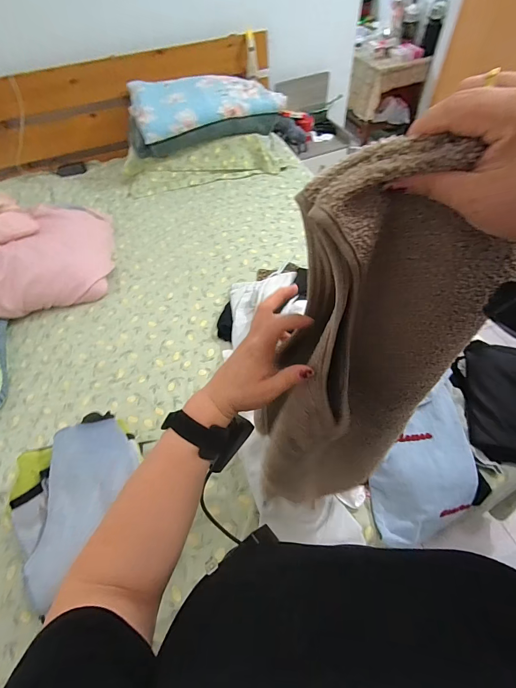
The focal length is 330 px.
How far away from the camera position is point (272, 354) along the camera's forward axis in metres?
0.338

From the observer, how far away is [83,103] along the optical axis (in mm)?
1530

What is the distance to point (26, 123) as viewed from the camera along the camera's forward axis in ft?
4.793

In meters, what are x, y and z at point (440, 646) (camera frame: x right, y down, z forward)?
(0.209, 0.347, 0.379)

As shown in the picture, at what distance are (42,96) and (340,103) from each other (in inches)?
60.36

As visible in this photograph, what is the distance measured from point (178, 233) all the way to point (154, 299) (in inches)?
13.87

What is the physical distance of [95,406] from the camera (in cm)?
91.2

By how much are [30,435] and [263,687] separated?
794 mm

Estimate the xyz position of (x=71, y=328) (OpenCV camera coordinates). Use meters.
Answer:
(-0.601, -0.051, 1.067)

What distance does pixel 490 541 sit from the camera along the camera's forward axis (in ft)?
3.779

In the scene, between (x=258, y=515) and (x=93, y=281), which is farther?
(x=93, y=281)

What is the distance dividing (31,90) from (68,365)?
1293 mm

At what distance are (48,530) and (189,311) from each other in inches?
26.53

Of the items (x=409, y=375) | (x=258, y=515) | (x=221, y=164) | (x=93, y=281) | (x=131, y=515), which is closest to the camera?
(x=131, y=515)

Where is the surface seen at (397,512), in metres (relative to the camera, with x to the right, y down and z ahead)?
(0.306, 0.369, 0.725)

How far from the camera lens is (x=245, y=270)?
1.188m

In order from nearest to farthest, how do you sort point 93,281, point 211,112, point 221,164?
point 93,281
point 211,112
point 221,164

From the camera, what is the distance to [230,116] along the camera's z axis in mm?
1431

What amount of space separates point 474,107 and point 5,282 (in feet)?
3.972

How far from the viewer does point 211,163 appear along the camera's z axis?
1.533m

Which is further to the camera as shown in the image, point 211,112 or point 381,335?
point 211,112

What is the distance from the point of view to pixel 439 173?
209 millimetres

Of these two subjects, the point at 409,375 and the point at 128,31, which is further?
the point at 128,31
